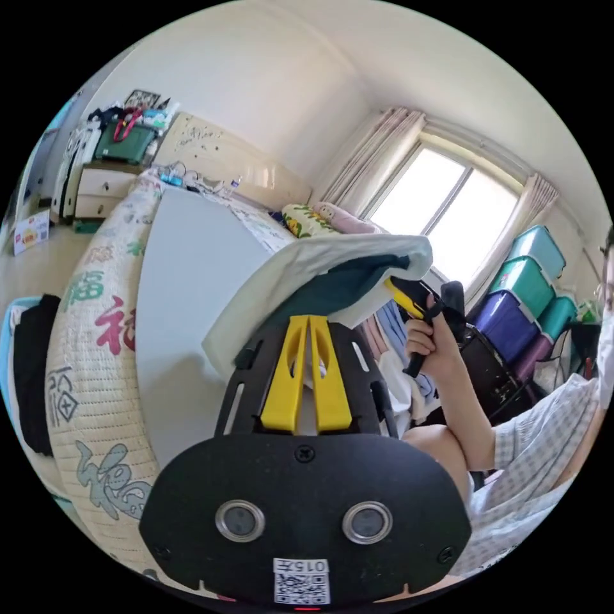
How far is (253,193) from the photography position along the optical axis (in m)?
1.72

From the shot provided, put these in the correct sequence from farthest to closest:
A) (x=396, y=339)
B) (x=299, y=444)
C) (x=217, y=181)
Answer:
(x=217, y=181), (x=396, y=339), (x=299, y=444)

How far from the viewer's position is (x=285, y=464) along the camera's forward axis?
41 mm

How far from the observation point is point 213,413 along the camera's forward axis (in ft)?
0.50

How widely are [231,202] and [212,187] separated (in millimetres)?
208

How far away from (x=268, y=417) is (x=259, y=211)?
192.3cm

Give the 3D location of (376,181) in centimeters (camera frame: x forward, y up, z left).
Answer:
(165.3, 150.7, -77.0)

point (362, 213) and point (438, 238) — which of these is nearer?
point (438, 238)

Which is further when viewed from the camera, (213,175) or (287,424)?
(213,175)

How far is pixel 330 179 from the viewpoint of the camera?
192.3 centimetres

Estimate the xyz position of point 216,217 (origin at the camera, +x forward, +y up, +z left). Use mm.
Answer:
(723, 462, 449)

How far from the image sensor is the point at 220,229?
2.007 ft

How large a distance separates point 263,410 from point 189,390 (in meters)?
0.15

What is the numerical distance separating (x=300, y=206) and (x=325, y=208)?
25.4 centimetres

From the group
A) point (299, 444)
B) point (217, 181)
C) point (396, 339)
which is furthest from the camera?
point (217, 181)

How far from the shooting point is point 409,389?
1.222 ft

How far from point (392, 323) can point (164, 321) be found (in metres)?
0.53

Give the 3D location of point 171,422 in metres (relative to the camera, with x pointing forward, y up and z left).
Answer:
(0.119, -0.103, 0.130)

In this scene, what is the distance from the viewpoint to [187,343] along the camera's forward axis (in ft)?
0.65

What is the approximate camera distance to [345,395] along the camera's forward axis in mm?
69

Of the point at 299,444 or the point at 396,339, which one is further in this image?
the point at 396,339

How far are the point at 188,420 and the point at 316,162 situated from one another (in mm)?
2765

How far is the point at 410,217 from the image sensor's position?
67.97 inches
